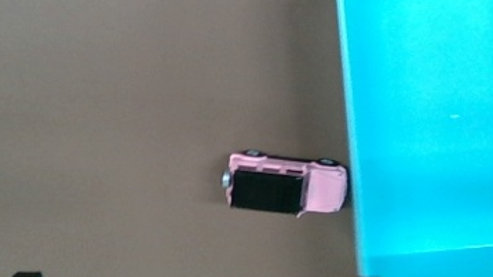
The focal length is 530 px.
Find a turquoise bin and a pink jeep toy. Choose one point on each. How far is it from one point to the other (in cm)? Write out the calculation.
Turquoise bin: pixel (489, 68), depth ≈ 53.7 cm
Pink jeep toy: pixel (262, 182), depth ≈ 52.7 cm
Difference in the image plane ≈ 25.7 cm
Depth difference = 53.7 - 52.7 = 1.0 cm
Total distance = sqrt(difference in the image plane^2 + depth difference^2) = sqrt(25.7^2 + 1.0^2) = 25.7 cm
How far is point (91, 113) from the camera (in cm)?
55.2
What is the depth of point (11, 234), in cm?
58.0
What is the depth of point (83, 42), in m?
0.539
